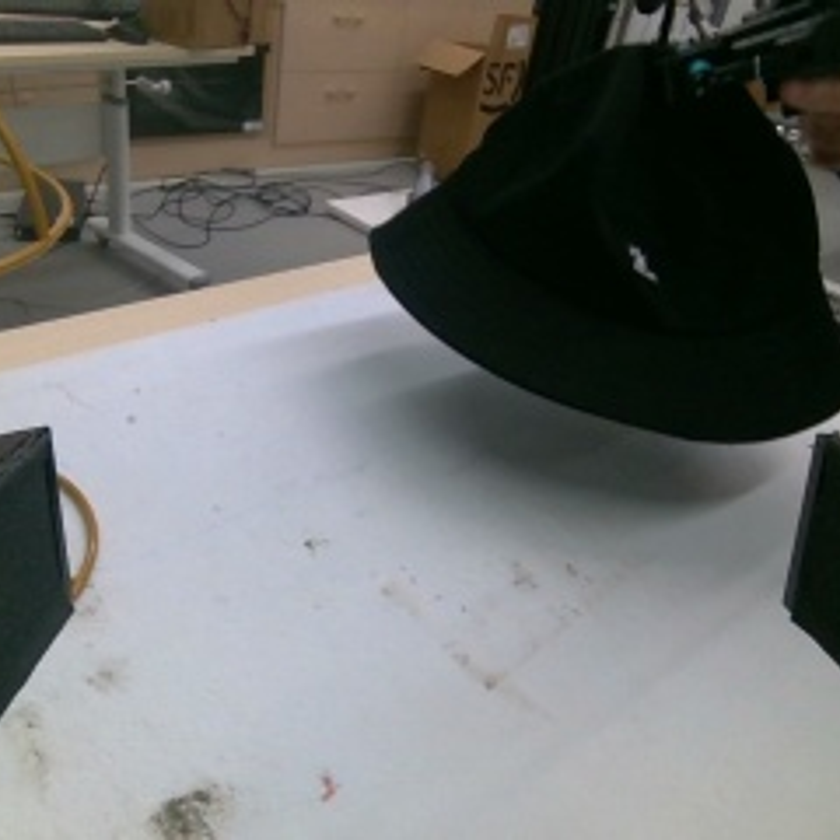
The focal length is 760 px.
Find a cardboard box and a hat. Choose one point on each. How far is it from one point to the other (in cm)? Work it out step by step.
Cardboard box: at (477, 71), depth ≈ 288.4 cm
Hat: at (600, 260), depth ≈ 43.8 cm
Difference across the image ≈ 128.1 cm
Depth difference = 288.4 - 43.8 = 244.6 cm
Total distance = √(difference across the image² + depth difference²) = √(128.1² + 244.6²) = 276.1 cm
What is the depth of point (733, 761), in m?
0.333
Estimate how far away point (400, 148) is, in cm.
334.1
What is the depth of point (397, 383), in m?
0.566
